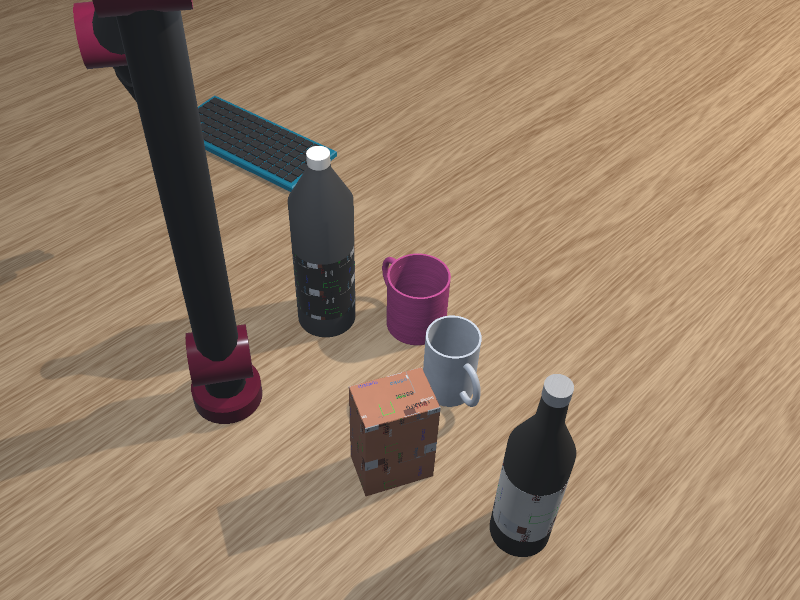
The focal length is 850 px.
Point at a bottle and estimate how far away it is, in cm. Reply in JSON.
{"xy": [323, 247], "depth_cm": 113.5}
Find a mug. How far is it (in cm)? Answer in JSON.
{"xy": [415, 282], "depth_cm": 129.4}
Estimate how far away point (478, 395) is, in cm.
112.6
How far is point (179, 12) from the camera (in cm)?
74.8
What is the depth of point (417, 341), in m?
1.26
